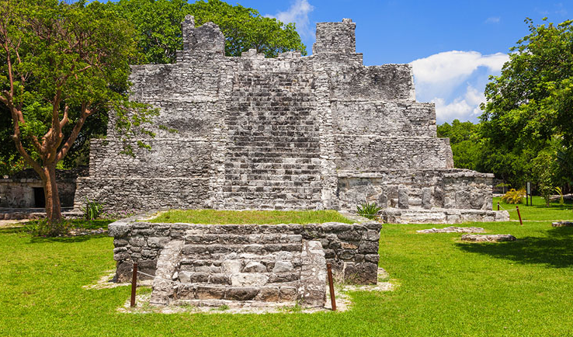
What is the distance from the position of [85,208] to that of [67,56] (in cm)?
569

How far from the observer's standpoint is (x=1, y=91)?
1246 centimetres

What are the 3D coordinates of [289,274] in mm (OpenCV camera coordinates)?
(39, 1530, 6321)

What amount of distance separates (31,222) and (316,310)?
40.8 ft

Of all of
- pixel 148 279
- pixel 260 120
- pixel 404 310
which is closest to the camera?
pixel 404 310

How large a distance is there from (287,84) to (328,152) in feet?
14.7

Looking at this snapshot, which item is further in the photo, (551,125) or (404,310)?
(551,125)

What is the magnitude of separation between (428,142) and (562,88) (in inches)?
313

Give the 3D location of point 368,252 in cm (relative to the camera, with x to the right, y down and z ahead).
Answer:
(130, 133, 693)

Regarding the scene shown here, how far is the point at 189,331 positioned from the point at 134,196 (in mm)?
11473

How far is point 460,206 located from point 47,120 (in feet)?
46.2

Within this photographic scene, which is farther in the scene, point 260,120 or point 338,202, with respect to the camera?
point 260,120

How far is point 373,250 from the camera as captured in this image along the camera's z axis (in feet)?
22.7

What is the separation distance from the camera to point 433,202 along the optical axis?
1580 centimetres

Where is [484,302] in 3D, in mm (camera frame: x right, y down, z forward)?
(2693, 1818, 5953)

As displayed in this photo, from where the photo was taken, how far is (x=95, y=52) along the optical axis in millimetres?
13413

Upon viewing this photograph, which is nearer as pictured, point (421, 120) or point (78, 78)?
point (78, 78)

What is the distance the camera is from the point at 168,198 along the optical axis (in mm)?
15323

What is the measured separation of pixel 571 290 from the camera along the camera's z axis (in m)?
6.51

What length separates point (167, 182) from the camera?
15.3m

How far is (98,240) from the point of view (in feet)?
38.6

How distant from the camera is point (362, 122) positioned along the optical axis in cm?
1788

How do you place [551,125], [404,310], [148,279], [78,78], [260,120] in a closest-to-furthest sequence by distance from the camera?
[404,310], [148,279], [551,125], [78,78], [260,120]
